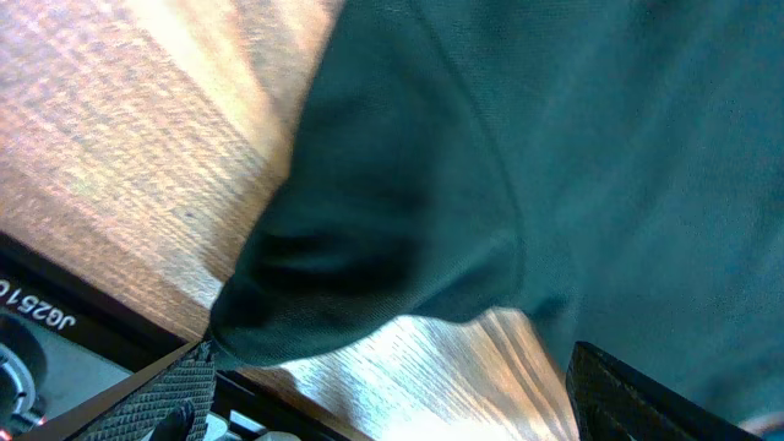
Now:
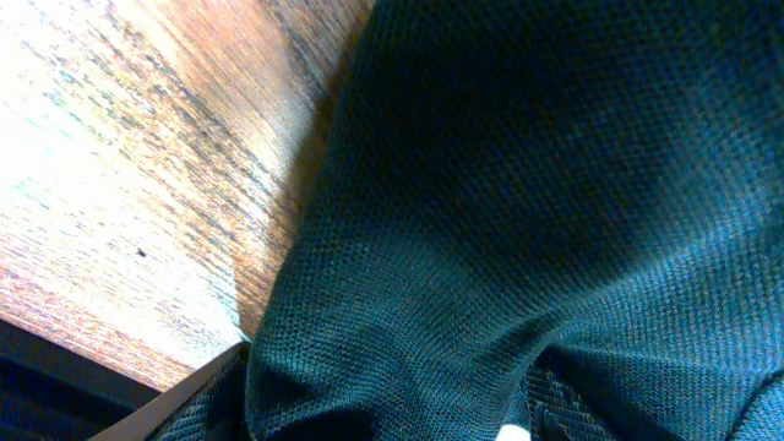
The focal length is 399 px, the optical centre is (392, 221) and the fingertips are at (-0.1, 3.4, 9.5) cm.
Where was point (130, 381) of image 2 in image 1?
[158, 327]
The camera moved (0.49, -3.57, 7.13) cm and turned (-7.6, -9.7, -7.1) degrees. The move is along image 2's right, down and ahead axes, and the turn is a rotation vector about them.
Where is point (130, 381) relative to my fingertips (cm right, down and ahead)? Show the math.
Match in image 1: (158, 327)
Lens distortion: small
Without the rotation = (158, 327) rotated by (7.6, 9.7, 7.1) degrees = (238, 243)
Disparity in y = 243 − 381 = -138 px
Pixels from centre = 243 − 221 = 22 px
Depth = (focal length × move down − pixels from centre × move ahead) ÷ disparity = (399 × (-3.57) − 22 × 7.13) ÷ (-138) = (-1424.43 − 156.86) ÷ (-138) = -1581.29 ÷ (-138) = 11.5 cm
Right of the camera ≈ -7.7 cm
Down from the camera ≈ 4.7 cm
From the fingertips = (right, down, depth) − fingertips = (-7.7, 4.7, 11.5) − (-0.1, 3.4, 9.5) = (-7.6, 1.3, 2.0) cm
If I closed now, would that point be between the fingertips? no
